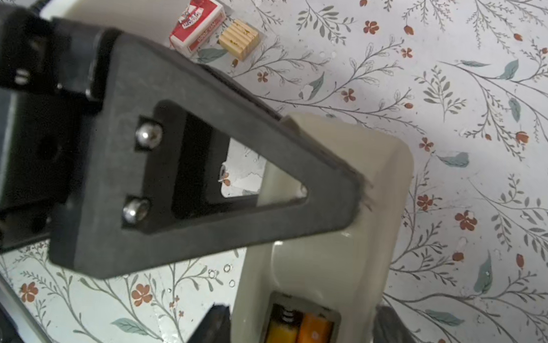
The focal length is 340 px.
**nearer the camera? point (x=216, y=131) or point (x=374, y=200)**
Point (x=374, y=200)

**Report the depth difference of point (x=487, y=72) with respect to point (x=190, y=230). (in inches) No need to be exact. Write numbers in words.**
Eight inches

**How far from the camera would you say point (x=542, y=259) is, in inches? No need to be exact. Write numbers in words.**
Ten inches

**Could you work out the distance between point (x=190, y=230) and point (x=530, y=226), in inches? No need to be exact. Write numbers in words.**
Eleven inches

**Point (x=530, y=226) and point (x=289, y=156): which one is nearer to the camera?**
Point (x=289, y=156)

